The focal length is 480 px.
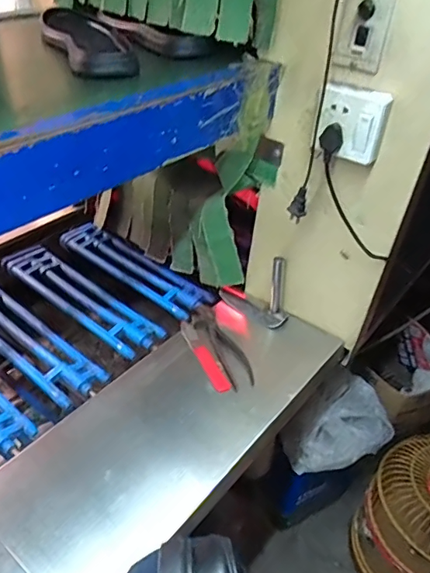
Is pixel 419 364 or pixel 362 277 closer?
pixel 362 277

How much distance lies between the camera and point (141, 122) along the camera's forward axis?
1.735 ft

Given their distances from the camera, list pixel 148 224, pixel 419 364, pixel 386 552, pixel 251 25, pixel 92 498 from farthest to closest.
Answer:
pixel 419 364 → pixel 386 552 → pixel 148 224 → pixel 251 25 → pixel 92 498

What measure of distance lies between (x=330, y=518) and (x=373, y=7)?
4.153 ft

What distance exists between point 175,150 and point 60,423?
39.5 cm

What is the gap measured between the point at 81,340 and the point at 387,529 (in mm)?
816

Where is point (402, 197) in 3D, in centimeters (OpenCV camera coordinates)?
(26.3, -12.5, 68.7)

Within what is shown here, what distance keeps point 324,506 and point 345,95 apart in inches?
45.12

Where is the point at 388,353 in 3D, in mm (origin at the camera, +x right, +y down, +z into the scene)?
(546, 212, 1520)

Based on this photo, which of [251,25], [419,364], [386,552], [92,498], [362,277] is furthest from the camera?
[419,364]

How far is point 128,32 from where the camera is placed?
2.366 feet

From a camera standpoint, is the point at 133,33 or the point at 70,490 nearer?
the point at 70,490

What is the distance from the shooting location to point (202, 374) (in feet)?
2.522

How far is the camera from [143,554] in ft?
1.809

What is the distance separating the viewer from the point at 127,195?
1030 mm

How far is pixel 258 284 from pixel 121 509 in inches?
19.04

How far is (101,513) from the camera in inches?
22.87

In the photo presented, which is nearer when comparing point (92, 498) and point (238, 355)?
point (92, 498)

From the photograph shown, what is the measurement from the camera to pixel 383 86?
62.0 cm

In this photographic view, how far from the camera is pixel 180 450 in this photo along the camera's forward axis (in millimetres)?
658

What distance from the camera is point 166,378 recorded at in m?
0.757

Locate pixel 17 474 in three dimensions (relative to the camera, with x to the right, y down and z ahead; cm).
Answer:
(-25.3, 24.2, 60.0)

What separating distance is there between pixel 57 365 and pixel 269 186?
466 millimetres
